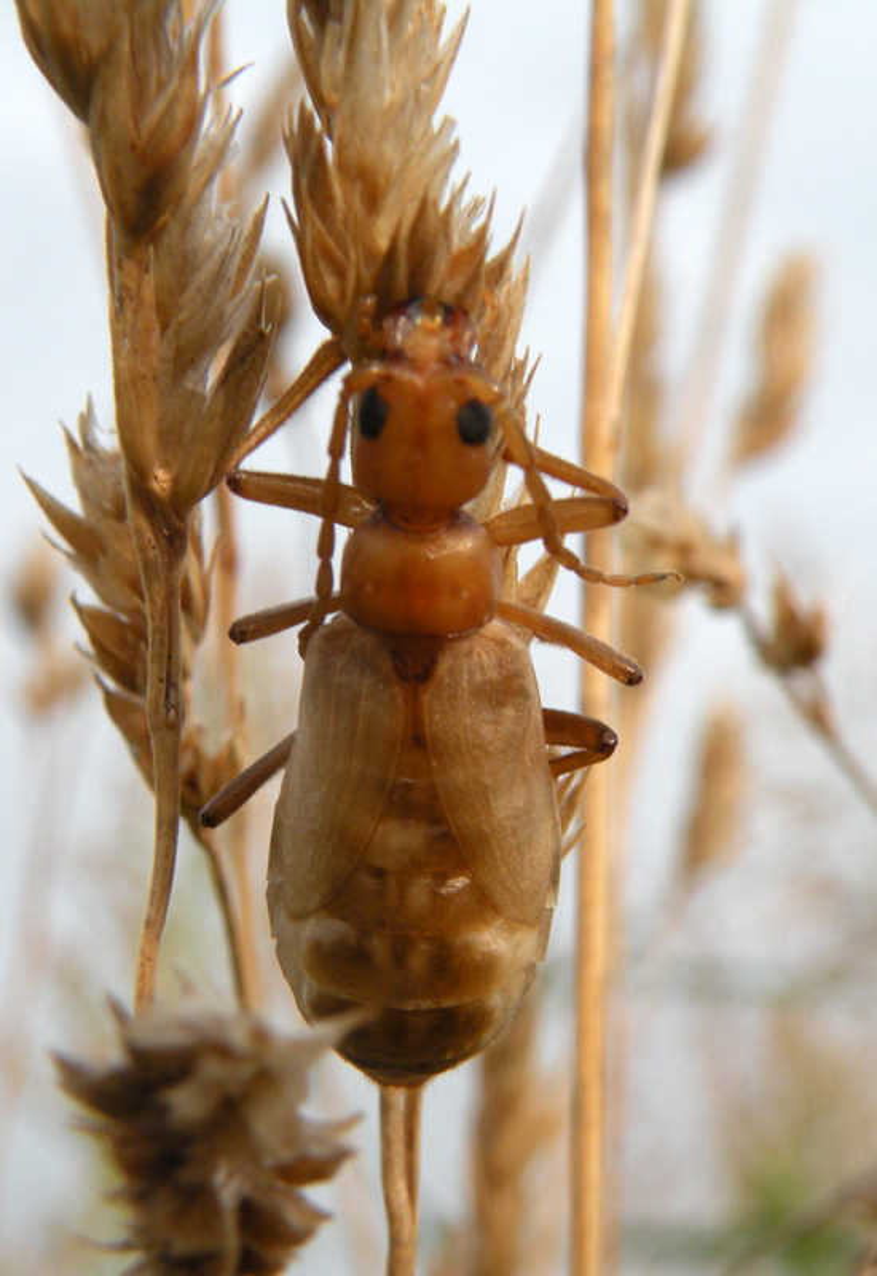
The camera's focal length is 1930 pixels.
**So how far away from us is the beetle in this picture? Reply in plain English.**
Around 31 mm.

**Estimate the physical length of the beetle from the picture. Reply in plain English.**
Around 12 mm, longest side.

